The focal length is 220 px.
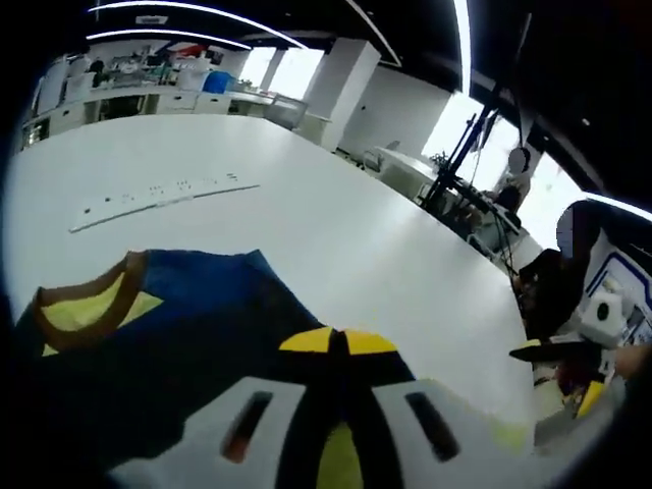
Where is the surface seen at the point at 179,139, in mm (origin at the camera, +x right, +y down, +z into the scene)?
(-350, -223, 350)

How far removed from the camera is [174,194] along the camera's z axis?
0.215 m

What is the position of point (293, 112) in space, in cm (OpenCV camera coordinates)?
(-49.9, -150.7, 222.9)

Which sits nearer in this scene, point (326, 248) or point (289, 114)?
point (326, 248)

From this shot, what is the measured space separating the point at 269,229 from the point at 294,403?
213mm

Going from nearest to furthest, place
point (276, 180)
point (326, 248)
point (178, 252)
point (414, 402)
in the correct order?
1. point (414, 402)
2. point (178, 252)
3. point (326, 248)
4. point (276, 180)

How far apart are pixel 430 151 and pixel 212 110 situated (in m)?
4.334

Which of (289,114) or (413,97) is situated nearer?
(289,114)

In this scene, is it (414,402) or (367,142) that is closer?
(414,402)

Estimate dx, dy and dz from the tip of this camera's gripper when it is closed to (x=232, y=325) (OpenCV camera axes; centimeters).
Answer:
(-7.0, 1.1, 0.6)

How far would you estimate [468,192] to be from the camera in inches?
25.35

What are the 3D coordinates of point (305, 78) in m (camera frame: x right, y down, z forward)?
(-0.798, -4.179, 4.464)

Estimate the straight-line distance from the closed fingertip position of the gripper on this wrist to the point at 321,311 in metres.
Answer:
0.060

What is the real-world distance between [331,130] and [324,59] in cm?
236.2

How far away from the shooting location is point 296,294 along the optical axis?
0.186 m

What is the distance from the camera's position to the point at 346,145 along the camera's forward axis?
508.0 cm

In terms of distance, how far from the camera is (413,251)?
355mm

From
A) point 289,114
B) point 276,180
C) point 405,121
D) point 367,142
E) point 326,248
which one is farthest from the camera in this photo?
point 367,142

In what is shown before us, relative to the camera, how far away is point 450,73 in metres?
3.002

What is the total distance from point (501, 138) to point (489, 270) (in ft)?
15.529

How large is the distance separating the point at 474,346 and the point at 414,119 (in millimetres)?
5170

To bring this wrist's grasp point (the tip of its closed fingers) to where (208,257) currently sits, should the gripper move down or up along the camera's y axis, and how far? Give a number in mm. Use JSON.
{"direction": "up", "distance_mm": 34}

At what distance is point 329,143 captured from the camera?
4.277 meters

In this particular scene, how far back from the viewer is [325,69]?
348.0 cm

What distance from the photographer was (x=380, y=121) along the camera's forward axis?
454.4 centimetres

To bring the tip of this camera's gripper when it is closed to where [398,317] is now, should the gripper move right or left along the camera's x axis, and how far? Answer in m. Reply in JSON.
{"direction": "right", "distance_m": 0.070}

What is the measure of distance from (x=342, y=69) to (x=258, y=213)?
14.843 ft
